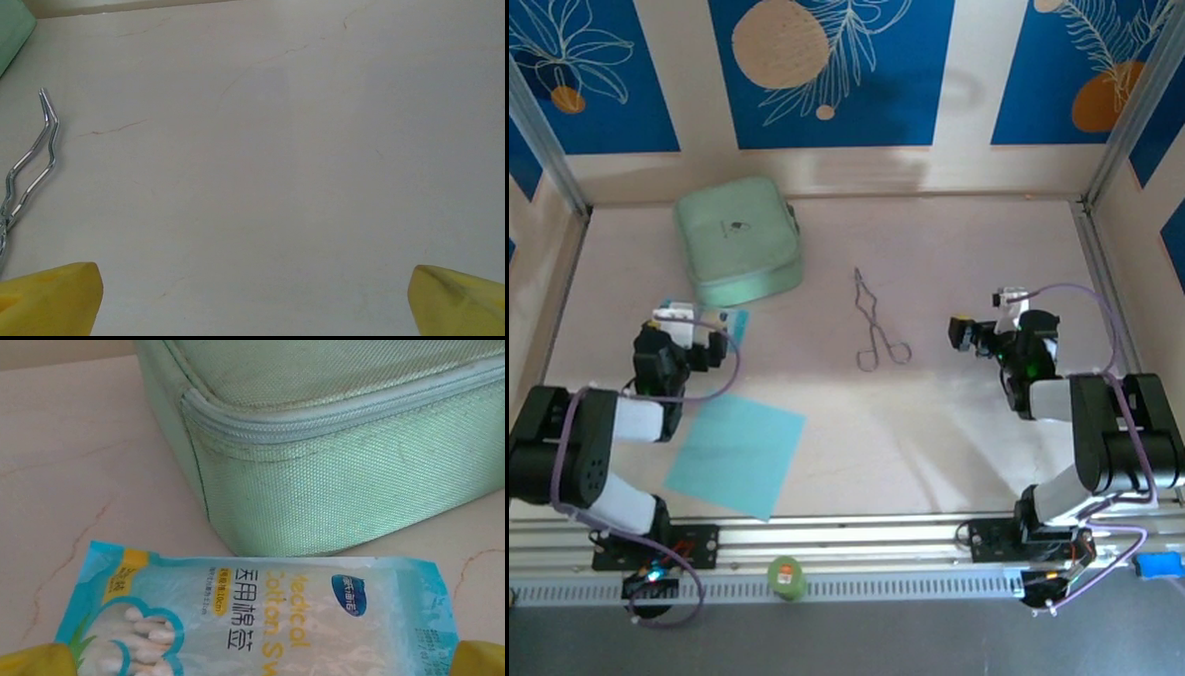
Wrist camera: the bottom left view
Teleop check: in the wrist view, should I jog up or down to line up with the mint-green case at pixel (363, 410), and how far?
up 45 millimeters
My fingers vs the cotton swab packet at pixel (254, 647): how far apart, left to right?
left 2 millimeters
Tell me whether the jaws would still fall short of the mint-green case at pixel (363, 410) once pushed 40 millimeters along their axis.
yes
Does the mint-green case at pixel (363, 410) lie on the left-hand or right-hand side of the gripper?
right
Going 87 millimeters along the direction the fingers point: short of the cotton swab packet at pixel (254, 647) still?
no
